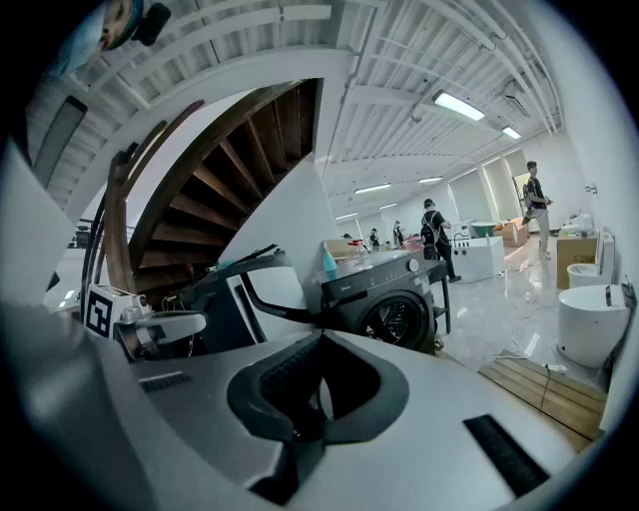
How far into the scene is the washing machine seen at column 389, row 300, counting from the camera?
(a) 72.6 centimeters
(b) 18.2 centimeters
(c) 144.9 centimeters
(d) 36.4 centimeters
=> a
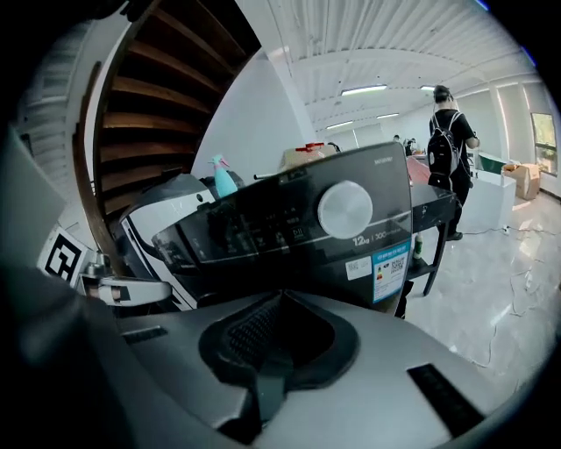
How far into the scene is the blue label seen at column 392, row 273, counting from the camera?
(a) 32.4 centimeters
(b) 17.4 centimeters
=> b
